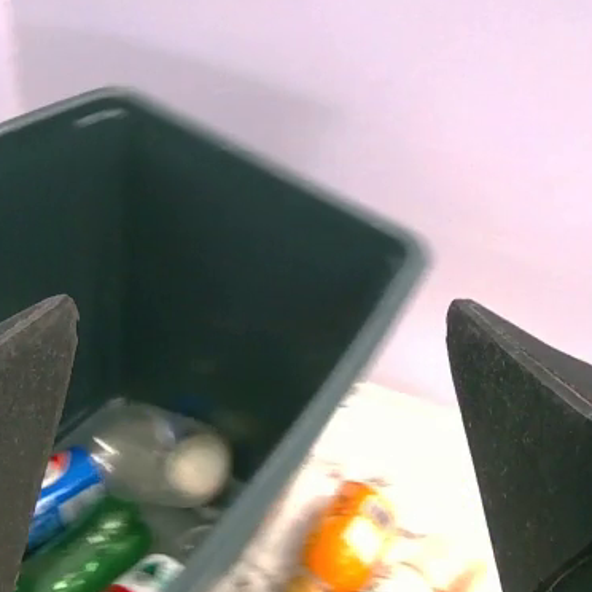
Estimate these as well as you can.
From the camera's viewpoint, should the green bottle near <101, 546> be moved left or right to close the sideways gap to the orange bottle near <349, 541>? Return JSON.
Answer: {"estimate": "right"}
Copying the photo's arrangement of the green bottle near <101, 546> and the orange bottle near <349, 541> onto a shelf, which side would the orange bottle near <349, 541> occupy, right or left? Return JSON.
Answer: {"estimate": "right"}
